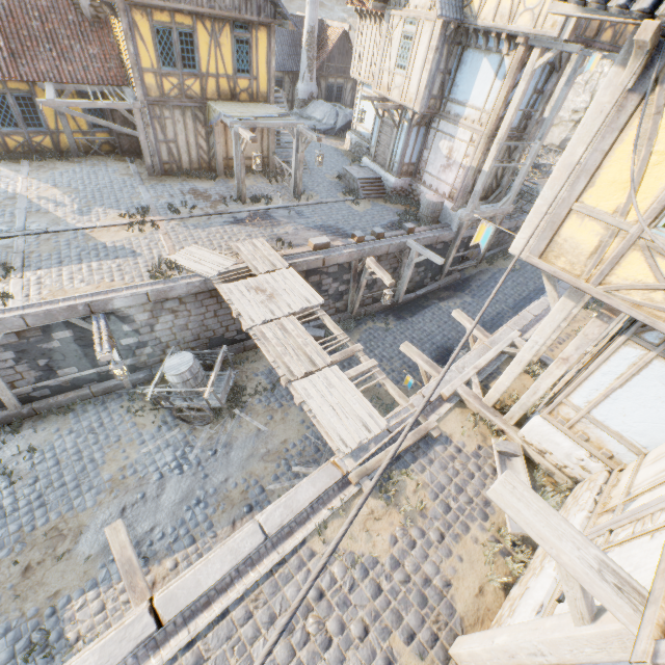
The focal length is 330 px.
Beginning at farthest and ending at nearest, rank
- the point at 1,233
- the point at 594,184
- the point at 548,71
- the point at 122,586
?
the point at 548,71 → the point at 1,233 → the point at 122,586 → the point at 594,184

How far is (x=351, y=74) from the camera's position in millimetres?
19953

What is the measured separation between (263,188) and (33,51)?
10.2 metres

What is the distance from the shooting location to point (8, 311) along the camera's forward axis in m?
8.44

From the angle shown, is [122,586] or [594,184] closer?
[594,184]

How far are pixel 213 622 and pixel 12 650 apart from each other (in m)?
5.31

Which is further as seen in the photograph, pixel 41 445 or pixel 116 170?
pixel 116 170

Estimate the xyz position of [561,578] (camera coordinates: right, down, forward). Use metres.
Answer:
(1.98, 2.12, 2.87)

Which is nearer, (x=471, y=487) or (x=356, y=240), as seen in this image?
(x=471, y=487)

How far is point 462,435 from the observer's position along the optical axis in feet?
25.1

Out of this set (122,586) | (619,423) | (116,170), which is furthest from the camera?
(116,170)

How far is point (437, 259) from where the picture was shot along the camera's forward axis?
1327 cm

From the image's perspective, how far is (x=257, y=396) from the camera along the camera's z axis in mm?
11523

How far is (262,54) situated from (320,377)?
15.1 m

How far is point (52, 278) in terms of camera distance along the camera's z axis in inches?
376

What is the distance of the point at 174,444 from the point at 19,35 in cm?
1751

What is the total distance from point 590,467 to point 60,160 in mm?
22345

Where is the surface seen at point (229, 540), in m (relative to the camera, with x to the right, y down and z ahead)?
(-1.73, 3.50, 5.58)

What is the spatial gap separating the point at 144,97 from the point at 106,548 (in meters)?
15.8

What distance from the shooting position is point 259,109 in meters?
14.5

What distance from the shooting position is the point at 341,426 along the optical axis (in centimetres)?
713

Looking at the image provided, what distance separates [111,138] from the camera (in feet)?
52.5

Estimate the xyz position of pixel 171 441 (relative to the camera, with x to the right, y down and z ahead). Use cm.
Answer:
(-482, 326, 999)
